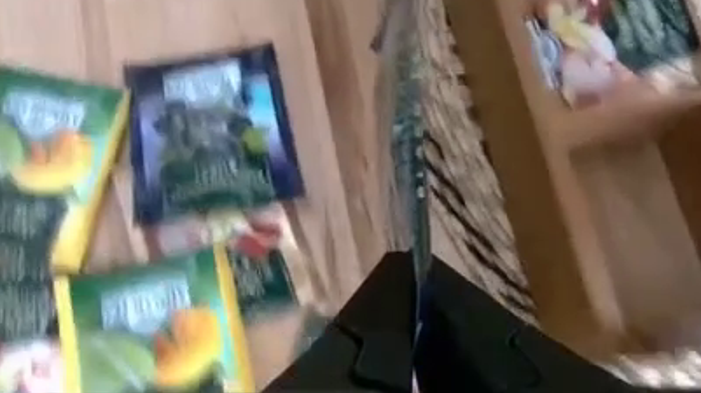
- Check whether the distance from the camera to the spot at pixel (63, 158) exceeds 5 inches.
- Yes
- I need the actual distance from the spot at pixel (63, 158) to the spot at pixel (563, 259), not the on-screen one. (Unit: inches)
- 7.7 inches
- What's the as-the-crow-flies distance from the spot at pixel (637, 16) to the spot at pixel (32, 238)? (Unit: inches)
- 9.8 inches
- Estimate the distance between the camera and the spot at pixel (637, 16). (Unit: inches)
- 8.5 inches
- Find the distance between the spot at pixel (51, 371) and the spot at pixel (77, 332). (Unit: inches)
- 0.6 inches
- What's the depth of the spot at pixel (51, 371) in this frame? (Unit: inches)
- 8.1 inches
